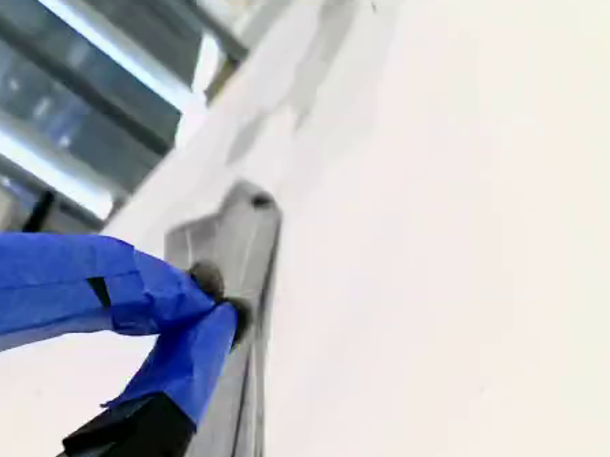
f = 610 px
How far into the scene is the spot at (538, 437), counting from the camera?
about 18.0 cm
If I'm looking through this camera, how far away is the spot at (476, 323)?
about 21.5 cm
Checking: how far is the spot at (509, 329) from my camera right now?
about 20.5 cm
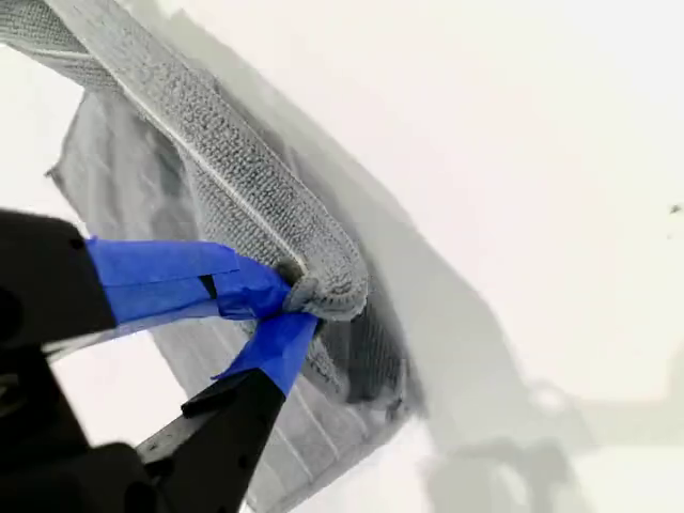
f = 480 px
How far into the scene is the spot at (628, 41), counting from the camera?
about 15.5 cm
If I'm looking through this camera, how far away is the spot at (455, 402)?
about 20.7 cm
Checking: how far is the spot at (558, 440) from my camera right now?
about 18.3 cm
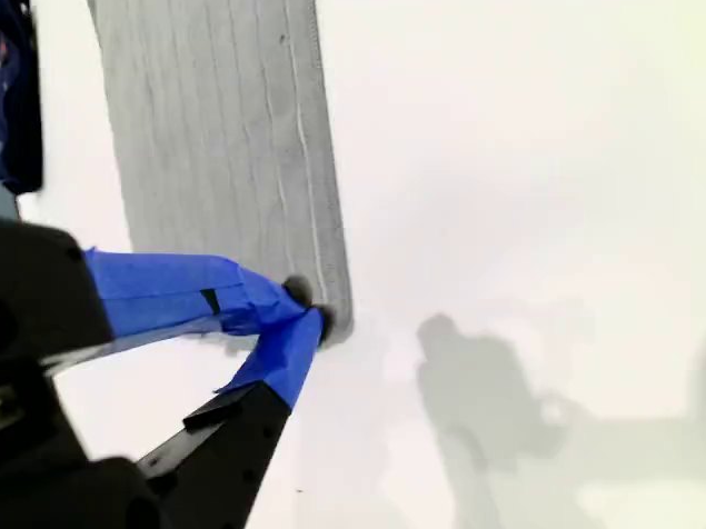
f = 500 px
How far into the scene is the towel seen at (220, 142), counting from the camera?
about 27.6 cm
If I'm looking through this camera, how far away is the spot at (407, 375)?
about 20.3 cm
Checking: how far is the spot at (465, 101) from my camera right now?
about 17.0 cm
